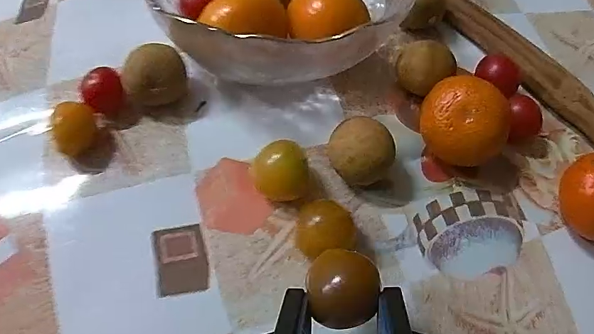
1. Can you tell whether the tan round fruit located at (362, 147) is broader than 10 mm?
yes
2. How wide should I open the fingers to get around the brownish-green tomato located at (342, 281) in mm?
20 mm
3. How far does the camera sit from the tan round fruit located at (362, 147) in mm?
156 mm
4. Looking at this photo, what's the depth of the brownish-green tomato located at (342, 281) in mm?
115 mm
